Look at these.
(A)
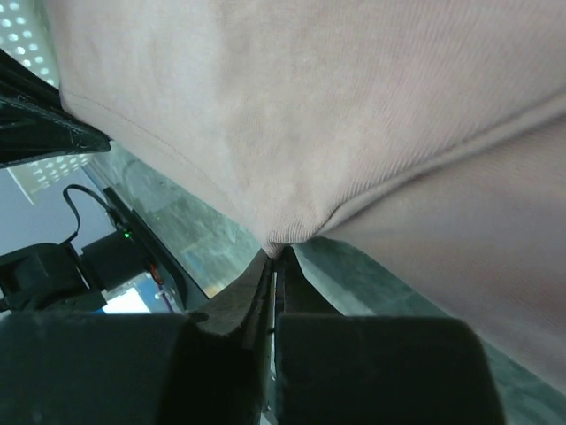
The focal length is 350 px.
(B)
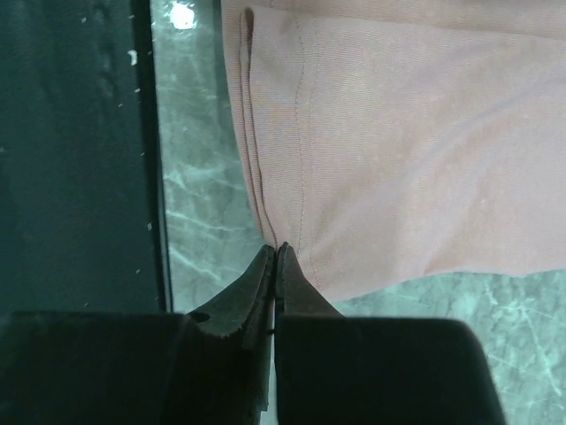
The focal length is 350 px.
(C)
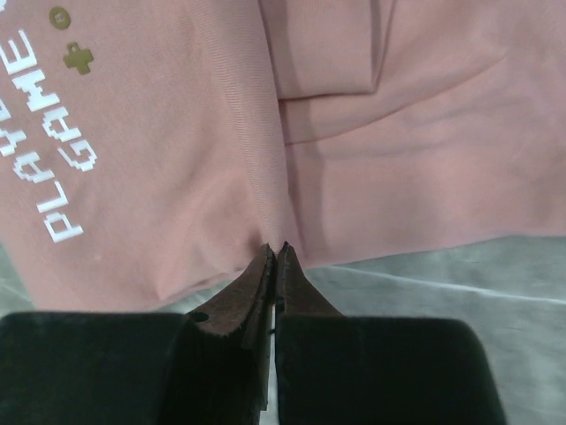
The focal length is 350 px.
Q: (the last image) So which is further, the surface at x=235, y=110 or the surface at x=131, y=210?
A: surface at x=131, y=210
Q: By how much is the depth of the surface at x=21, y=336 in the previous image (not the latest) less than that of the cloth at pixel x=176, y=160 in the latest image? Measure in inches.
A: 4.7
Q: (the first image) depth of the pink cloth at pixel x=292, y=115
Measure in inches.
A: 4.1
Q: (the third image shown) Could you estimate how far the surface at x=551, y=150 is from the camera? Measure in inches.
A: 5.4
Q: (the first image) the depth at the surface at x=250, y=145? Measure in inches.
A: 4.8
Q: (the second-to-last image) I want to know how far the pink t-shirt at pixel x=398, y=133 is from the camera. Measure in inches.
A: 6.6
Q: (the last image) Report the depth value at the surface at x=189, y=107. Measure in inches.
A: 5.7
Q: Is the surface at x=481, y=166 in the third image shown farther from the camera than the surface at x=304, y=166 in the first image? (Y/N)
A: Y
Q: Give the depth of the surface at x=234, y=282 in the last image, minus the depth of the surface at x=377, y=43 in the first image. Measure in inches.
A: 1.1
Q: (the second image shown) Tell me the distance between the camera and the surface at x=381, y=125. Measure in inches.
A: 6.5
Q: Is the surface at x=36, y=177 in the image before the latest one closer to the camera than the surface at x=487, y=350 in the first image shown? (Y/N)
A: N
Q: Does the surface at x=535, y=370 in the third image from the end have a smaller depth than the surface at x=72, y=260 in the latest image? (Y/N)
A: Y
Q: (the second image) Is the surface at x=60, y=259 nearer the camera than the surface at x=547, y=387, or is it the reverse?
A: surface at x=60, y=259
